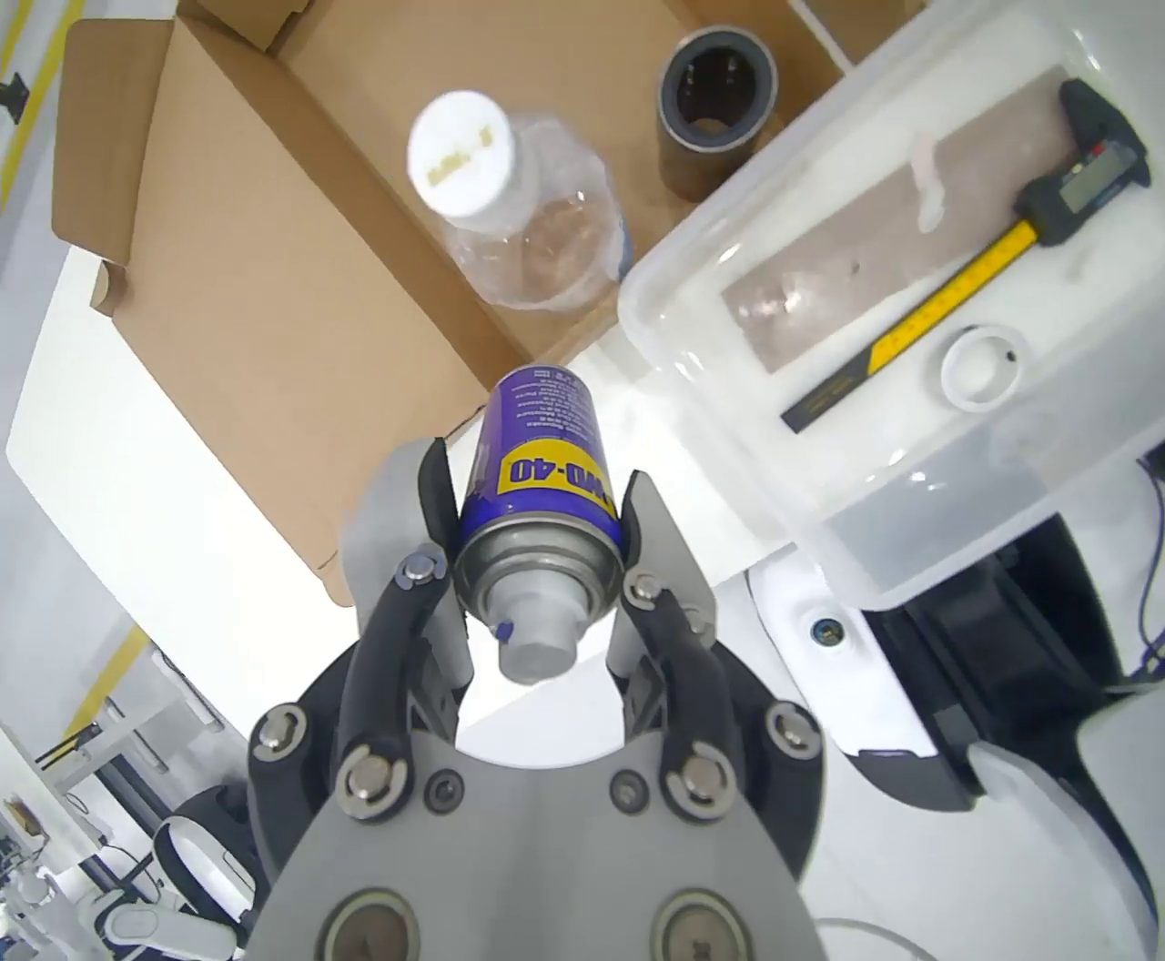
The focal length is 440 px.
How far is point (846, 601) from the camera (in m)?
0.206
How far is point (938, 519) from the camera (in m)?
0.235
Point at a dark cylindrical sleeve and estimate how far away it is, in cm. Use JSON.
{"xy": [714, 100], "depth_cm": 20.6}
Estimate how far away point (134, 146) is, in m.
0.269
